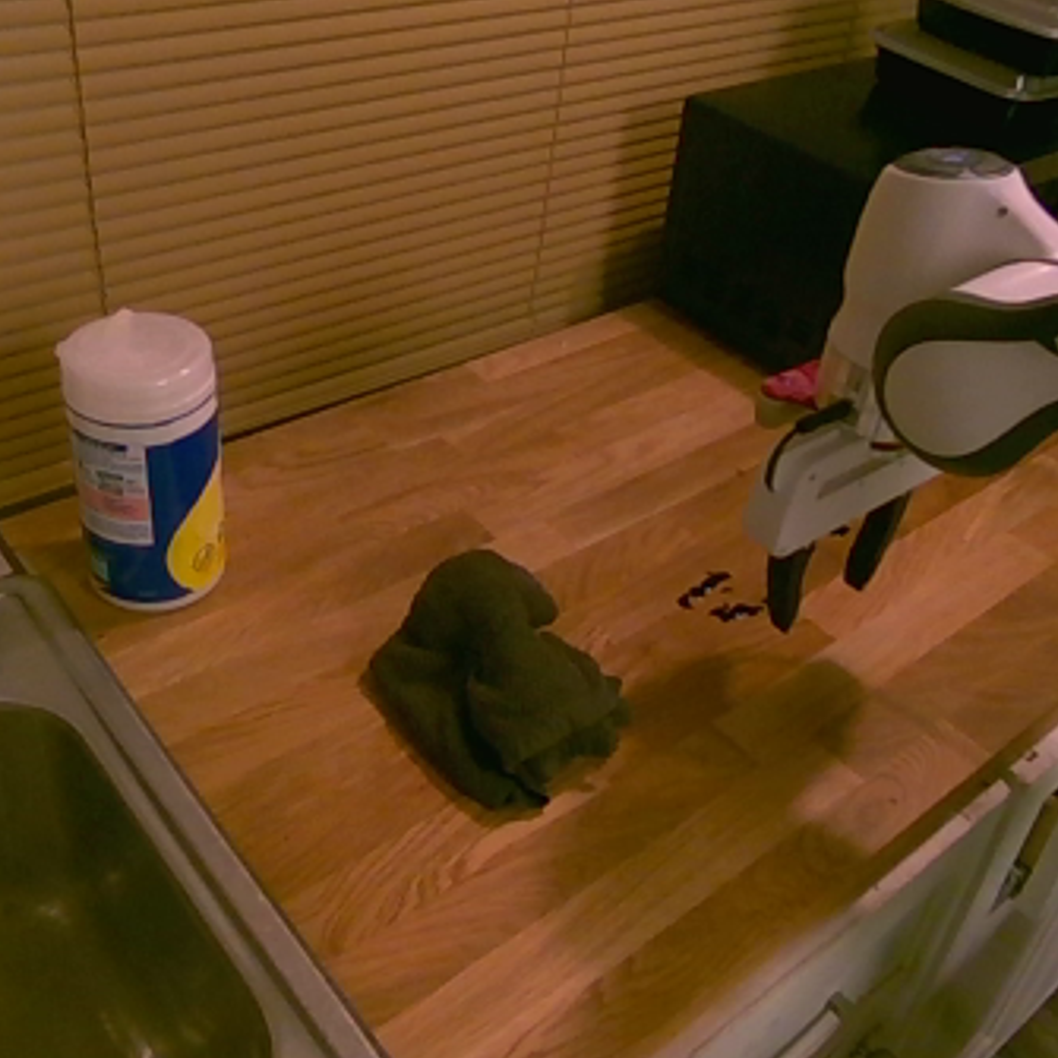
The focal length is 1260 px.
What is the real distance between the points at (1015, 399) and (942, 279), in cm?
12.8
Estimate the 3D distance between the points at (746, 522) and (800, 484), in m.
0.052
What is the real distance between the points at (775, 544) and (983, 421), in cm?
19.8
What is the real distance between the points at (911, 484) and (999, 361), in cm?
26.7
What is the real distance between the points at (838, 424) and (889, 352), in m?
0.137
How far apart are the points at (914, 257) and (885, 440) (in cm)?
12.6
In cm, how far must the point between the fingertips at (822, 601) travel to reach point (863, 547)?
5.1
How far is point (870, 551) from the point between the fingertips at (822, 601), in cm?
5.1
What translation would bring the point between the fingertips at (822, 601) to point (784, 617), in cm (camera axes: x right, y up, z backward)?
-3.7, -0.6, 3.7
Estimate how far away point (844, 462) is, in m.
0.805
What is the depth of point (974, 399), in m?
0.638
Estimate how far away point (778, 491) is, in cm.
79.6
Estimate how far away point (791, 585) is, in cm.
87.2
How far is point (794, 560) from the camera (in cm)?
85.5
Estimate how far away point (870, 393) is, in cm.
78.5
